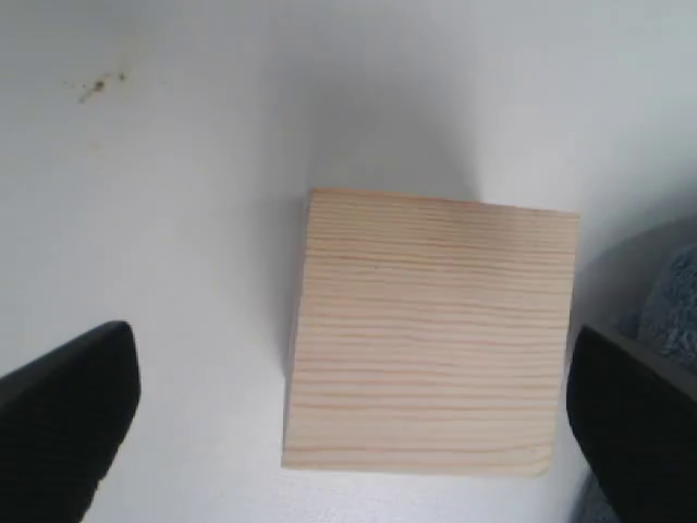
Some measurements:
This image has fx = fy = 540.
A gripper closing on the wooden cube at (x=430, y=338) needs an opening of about 0.08 m.
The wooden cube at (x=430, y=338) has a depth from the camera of 0.15 m.
